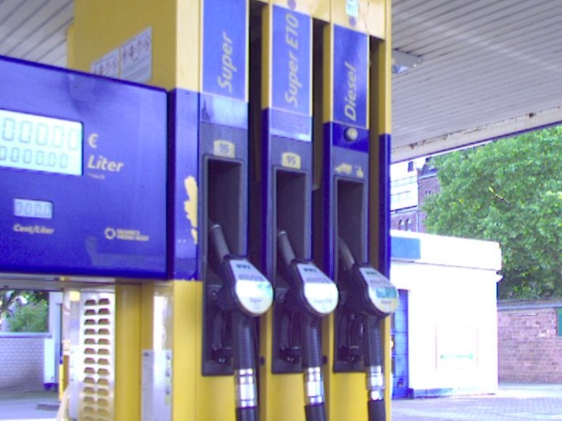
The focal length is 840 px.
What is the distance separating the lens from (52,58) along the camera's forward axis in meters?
1.35

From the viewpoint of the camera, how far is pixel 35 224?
4.21 feet

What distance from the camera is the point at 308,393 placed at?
10.3 m

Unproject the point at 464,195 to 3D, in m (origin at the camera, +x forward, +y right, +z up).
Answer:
(39.99, 8.77, 0.68)

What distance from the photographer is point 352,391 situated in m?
10.6

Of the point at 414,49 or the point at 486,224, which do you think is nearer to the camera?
the point at 414,49

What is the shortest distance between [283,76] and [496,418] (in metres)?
16.3

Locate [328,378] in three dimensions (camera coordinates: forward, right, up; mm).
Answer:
(10433, 607, -2038)

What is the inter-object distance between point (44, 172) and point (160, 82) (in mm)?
242

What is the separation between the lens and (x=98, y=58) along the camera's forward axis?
1.42 metres

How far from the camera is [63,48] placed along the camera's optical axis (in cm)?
137

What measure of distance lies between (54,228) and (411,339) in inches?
885

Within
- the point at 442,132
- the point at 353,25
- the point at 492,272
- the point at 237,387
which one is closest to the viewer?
the point at 353,25

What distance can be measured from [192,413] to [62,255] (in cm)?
1769

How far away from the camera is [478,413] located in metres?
18.2

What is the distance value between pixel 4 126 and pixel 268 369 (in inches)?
756

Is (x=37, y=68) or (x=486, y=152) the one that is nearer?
(x=37, y=68)

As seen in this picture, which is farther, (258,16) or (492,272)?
(492,272)

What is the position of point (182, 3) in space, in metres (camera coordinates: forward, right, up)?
(1.76, -0.19, 0.39)

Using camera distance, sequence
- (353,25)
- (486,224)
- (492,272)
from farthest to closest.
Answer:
1. (486,224)
2. (492,272)
3. (353,25)

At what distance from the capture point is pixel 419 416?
17.2 m

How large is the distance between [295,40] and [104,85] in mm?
403

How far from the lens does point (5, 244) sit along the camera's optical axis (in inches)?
49.1
